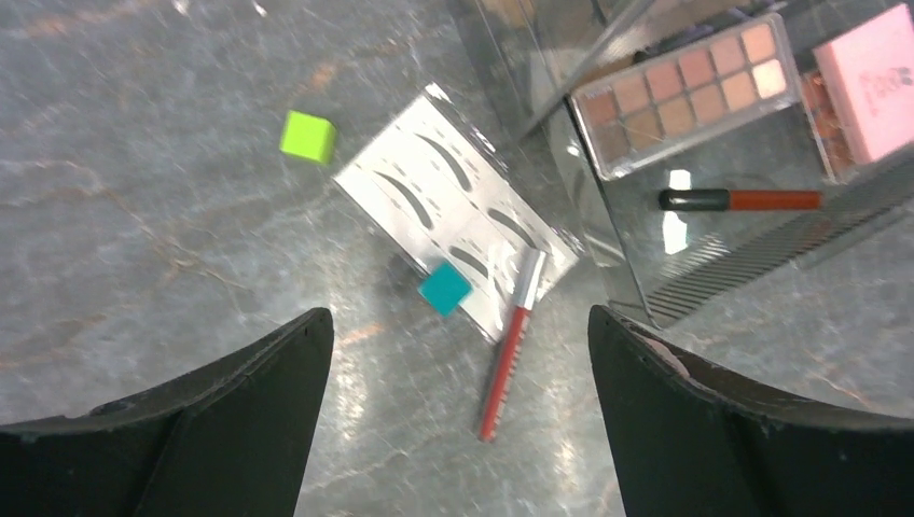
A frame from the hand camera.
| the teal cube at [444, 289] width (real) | 2.6 cm |
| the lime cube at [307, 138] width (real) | 3.1 cm |
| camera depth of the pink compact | 25.8 cm |
